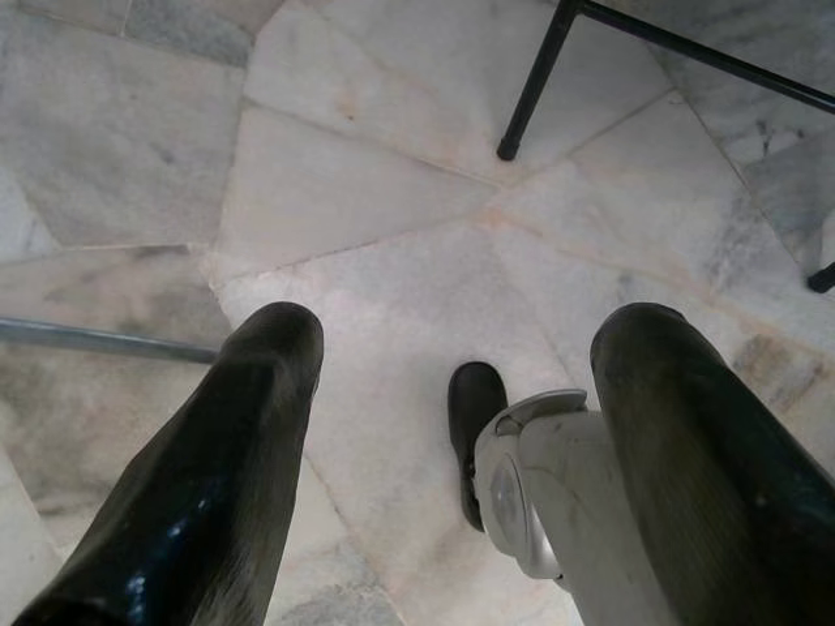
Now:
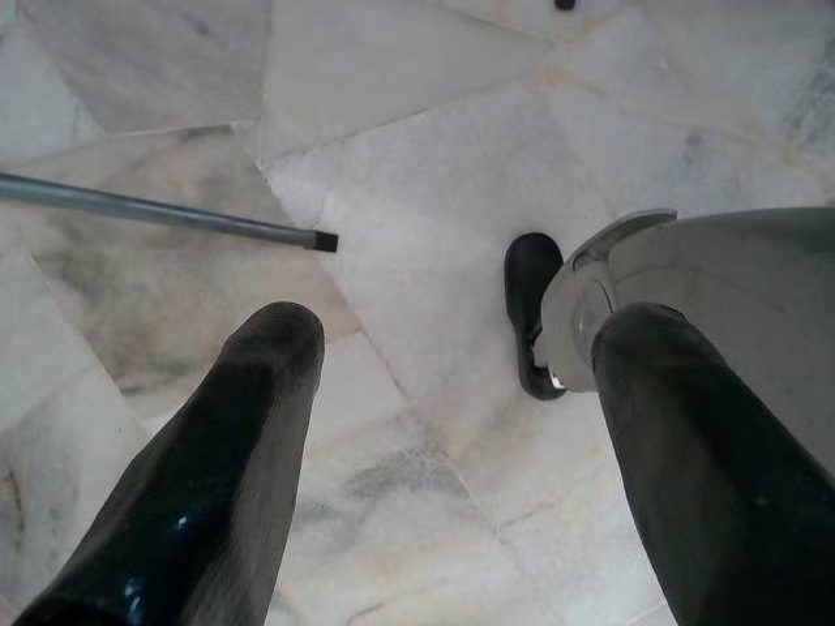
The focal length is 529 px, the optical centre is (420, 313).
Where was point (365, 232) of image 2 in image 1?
hidden
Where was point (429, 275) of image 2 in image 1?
[374, 400]
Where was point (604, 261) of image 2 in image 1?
[517, 439]
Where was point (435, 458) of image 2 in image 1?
[373, 592]
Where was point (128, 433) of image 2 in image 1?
[40, 562]
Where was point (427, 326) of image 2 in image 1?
[370, 451]
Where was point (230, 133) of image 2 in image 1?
[185, 253]
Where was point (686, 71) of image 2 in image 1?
[616, 218]
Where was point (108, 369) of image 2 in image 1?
[28, 488]
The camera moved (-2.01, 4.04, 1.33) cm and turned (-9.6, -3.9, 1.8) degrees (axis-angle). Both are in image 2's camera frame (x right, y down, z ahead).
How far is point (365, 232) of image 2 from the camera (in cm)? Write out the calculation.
Same point in image 1: hidden, so can't triangulate
Depth ≈ 59.7 cm
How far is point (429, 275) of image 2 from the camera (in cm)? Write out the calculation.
Same point in image 1: (374, 400)
Lens distortion: small
Corrected for the turn = (374, 400) rotated by (9.6, 3.9, -1.8) degrees = (412, 311)
Disparity in y = 311 - 275 = 36 px
Pixels from centre = 311 - 313 = -2 px
Depth = (focal length * move down - pixels from centre * move ahead) / disparity = (529 * 4.04 - (-2) * 1.33) / 36 = (2137.16 - (-2.66)) / 36 = 2139.82 / 36 = 59.4 cm
